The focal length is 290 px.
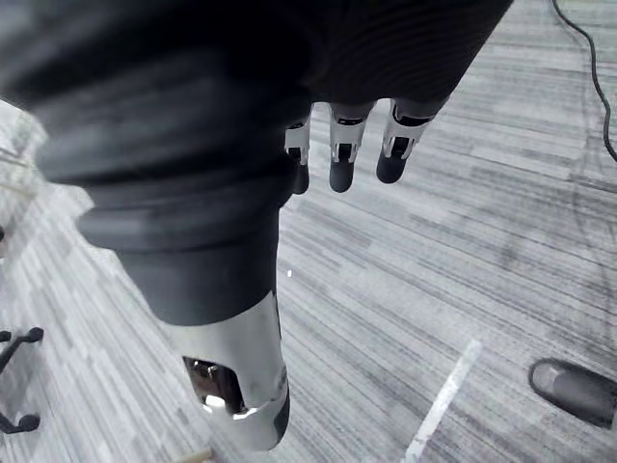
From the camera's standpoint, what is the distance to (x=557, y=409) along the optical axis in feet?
1.43

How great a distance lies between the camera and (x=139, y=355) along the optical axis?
897 mm

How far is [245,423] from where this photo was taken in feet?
0.22

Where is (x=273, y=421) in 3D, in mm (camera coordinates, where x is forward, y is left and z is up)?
(72, 7, -44)

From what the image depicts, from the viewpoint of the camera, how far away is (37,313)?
4.170 feet

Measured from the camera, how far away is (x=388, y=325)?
582mm

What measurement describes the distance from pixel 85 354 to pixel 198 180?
129.5cm

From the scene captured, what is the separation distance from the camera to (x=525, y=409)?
454 millimetres

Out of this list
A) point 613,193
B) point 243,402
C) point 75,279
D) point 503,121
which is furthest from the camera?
point 75,279

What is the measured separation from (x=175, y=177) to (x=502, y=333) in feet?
1.98

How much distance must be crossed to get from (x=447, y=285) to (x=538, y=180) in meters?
0.25

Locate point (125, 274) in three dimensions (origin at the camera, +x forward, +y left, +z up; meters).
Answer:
(1.045, 0.625, -0.117)

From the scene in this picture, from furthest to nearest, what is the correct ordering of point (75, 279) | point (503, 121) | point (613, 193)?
point (75, 279), point (503, 121), point (613, 193)

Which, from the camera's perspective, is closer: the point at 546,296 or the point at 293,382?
the point at 546,296

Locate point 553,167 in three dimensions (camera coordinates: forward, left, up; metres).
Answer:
(0.526, -0.460, 0.135)

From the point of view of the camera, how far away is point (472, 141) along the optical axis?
0.60m

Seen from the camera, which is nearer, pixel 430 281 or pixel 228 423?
pixel 228 423

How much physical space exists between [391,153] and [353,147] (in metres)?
0.02

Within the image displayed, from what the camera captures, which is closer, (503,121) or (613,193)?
(613,193)

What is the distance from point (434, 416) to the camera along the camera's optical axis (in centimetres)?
50.7

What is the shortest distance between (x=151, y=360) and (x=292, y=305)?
49.7 centimetres

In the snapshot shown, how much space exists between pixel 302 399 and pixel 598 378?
0.50m

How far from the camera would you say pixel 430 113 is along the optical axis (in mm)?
114
